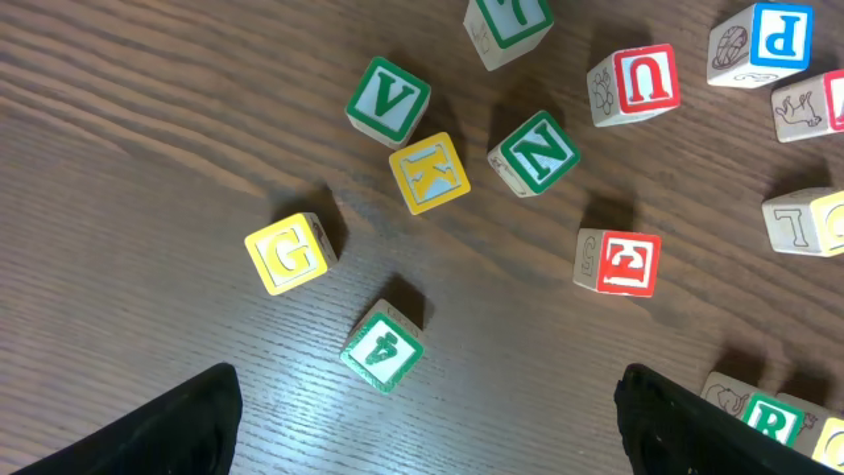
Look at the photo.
### Along the image's horizontal axis, which side of the green cube located at (388,104) do the jaws fall on?
Right

### To reach the green cube located at (388,104), which vertical direction in the picture must the green-edged block located at (383,354) travel?
Up

### Up or down: where is the yellow block located at (426,165) in the image relative to the green-edged block located at (383,354)?
Up

